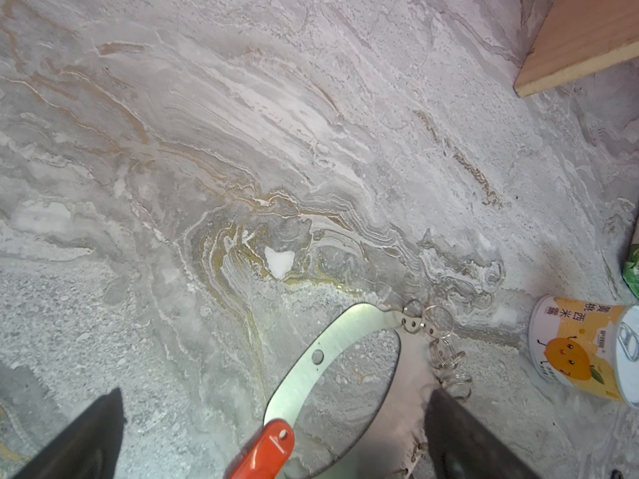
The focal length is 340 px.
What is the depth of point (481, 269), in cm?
29.4
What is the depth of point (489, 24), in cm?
32.5
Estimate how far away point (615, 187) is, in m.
0.40
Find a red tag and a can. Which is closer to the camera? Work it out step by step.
Red tag: pixel (259, 468), depth ≈ 19.6 cm
Can: pixel (594, 345), depth ≈ 27.0 cm
Depths: 19.6 < 27.0
Closer: red tag
